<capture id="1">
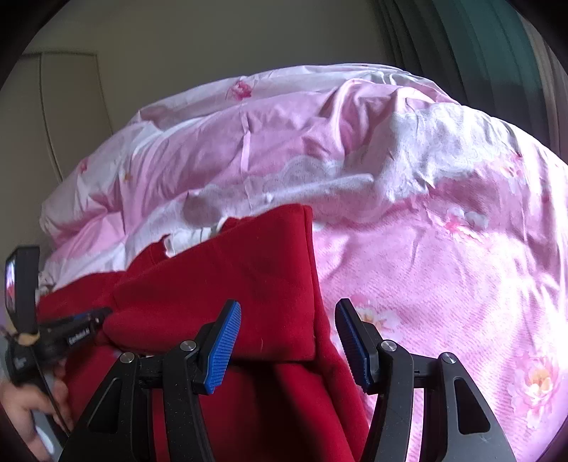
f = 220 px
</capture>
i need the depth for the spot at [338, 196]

About 10.1 in

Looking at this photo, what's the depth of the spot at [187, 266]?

About 8.6 in

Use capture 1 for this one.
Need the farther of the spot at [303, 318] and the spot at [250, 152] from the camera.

The spot at [250, 152]

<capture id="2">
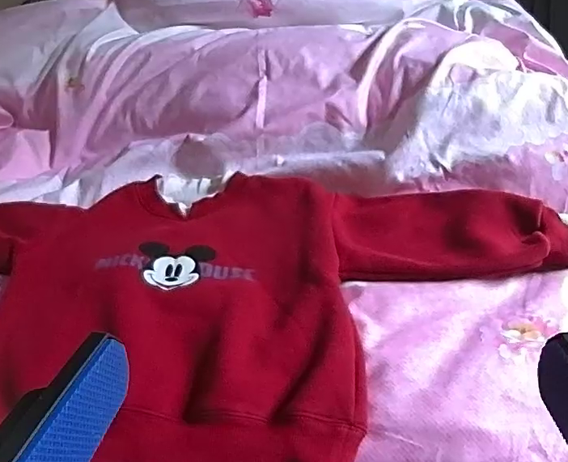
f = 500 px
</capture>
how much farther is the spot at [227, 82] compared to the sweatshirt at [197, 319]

About 11.4 in

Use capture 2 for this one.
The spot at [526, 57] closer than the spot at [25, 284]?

No

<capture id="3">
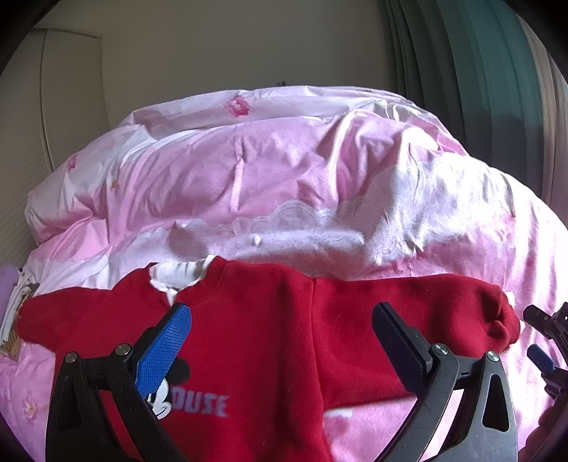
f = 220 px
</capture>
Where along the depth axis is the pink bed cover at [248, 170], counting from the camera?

About 13.4 in

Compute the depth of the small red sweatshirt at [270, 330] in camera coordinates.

About 8.1 in

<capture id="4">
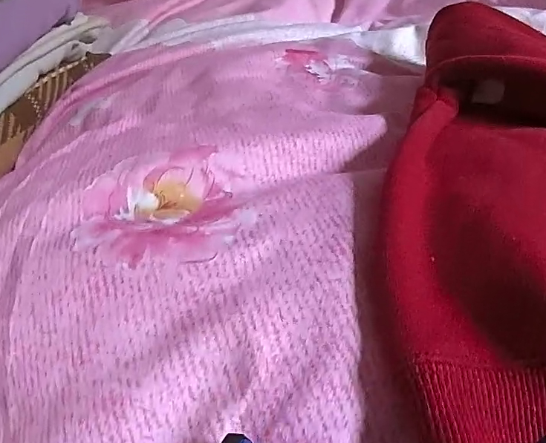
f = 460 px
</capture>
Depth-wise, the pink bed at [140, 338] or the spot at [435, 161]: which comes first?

The pink bed at [140, 338]

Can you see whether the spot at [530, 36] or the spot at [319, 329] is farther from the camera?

The spot at [530, 36]

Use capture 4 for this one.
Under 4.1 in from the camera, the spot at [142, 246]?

No

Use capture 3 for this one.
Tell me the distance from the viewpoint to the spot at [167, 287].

About 11.0 in

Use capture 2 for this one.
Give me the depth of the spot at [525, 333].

About 15.9 in

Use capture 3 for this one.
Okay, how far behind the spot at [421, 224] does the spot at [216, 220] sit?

About 2.2 in

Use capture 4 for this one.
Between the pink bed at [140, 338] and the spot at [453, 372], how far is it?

About 3.9 in

